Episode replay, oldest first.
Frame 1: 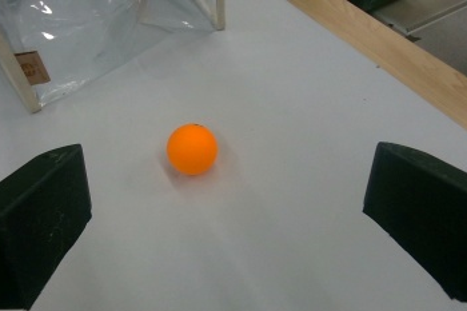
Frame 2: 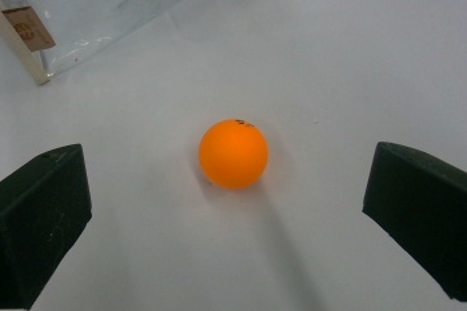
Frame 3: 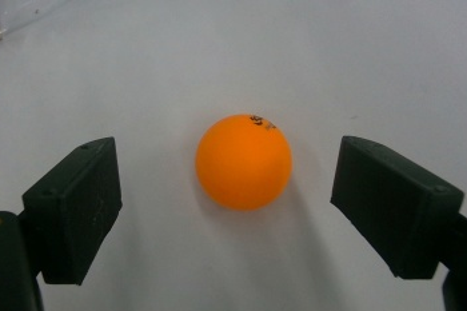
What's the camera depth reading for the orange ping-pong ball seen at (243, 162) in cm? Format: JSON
{"result_cm": 10.7}
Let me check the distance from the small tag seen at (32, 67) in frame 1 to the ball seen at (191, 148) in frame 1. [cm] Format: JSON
{"result_cm": 15.7}
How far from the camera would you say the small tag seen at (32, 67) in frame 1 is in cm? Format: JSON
{"result_cm": 24.5}
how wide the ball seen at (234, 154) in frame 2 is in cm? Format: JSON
{"result_cm": 3.9}
